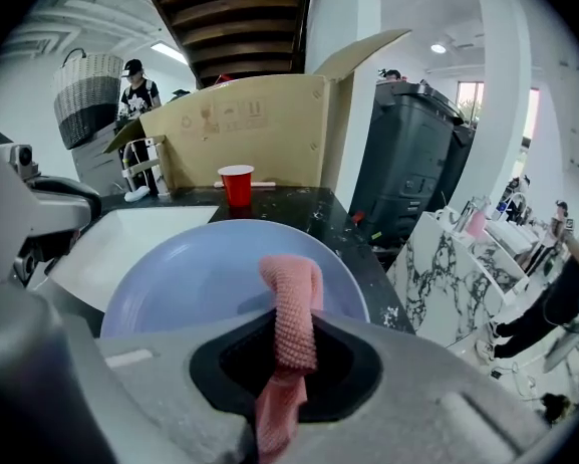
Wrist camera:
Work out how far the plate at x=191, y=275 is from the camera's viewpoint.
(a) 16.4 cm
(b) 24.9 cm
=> (a)
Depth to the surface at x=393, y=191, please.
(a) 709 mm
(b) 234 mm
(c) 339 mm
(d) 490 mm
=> (a)
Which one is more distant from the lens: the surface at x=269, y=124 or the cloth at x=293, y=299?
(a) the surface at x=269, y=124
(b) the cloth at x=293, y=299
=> (a)
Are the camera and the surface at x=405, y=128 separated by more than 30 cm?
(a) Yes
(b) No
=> (a)
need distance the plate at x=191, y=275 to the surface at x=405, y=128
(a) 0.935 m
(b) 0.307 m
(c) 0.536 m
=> (a)
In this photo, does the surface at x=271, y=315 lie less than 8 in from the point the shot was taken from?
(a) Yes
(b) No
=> (a)
